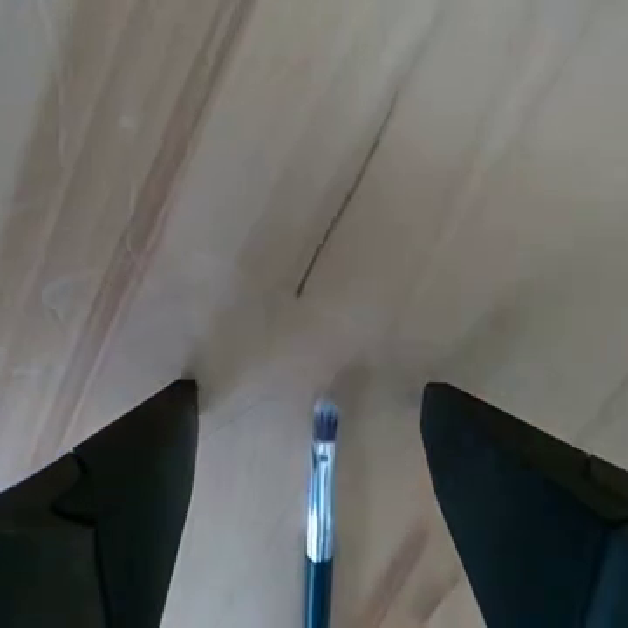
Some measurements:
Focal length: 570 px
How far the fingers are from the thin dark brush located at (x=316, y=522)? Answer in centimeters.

3.1 cm

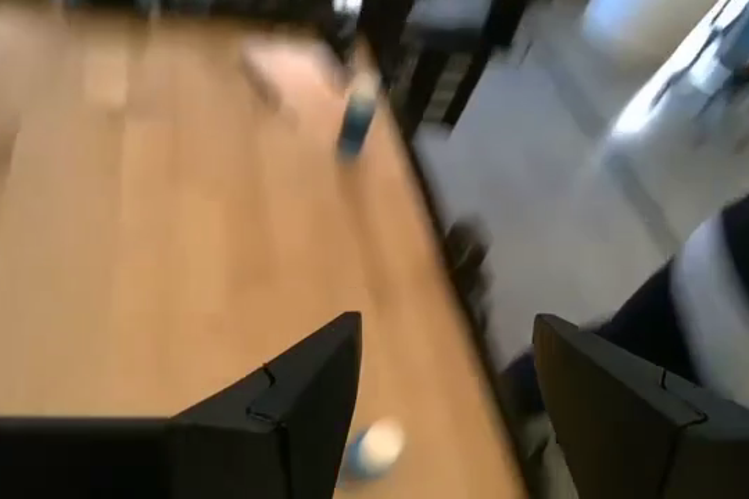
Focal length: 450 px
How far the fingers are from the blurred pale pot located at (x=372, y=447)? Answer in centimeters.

22.7 cm

